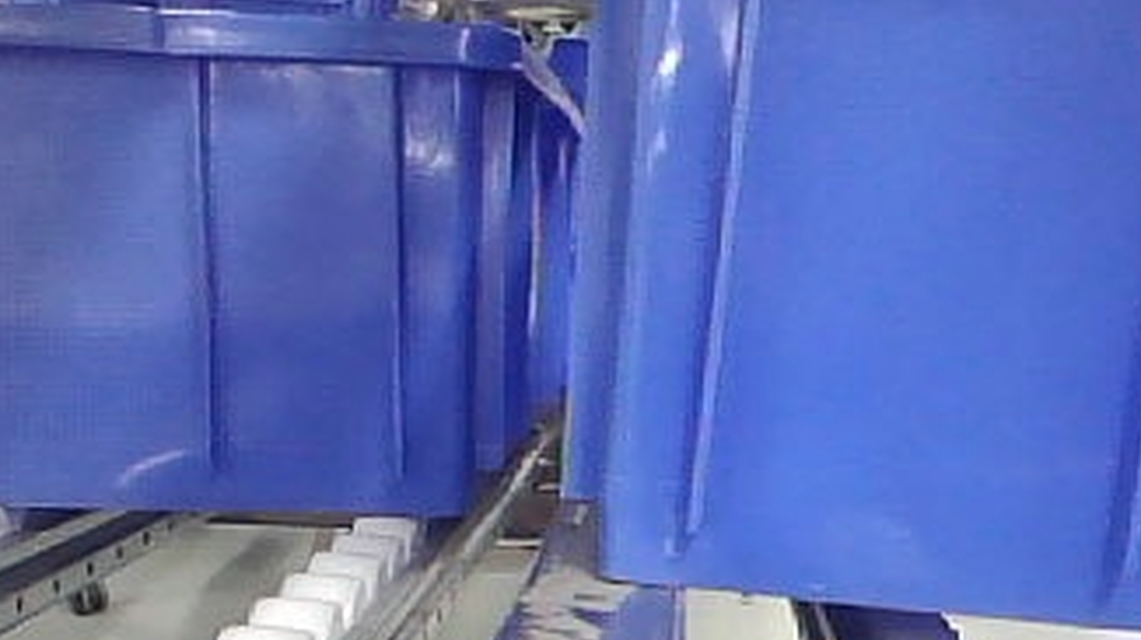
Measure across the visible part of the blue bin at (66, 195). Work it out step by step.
True size ≈ 16.8 cm
Opposite edges: (58, 506), (71, 9)
Size in pixels = √((71 − 58)² + (506 − 9)²) = 497 px
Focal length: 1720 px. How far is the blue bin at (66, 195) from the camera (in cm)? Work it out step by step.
Distance = focal length × true size ÷ size in pixels = 1720 × 16.8 ÷ 497 = 58.1 cm
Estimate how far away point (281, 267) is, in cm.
60.1
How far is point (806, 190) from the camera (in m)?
0.38
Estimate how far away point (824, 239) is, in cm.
38.1
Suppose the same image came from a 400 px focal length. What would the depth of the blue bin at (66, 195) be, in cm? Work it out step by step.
Distance = focal length × true size ÷ size in pixels = 400 × 16.8 ÷ 497 = 13.5 cm
